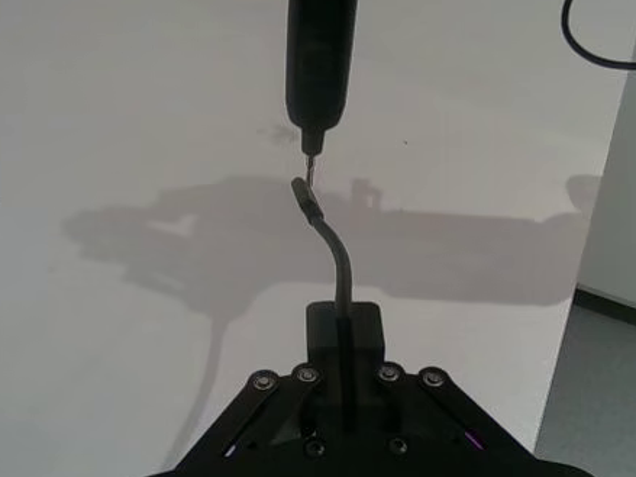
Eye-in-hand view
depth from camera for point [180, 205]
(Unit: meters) 0.408
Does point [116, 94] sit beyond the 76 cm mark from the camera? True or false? false
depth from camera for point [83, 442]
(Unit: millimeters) 309
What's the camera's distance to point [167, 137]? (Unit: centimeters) 45.0
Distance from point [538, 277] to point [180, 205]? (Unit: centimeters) 25.2
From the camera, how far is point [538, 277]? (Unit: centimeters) 38.0
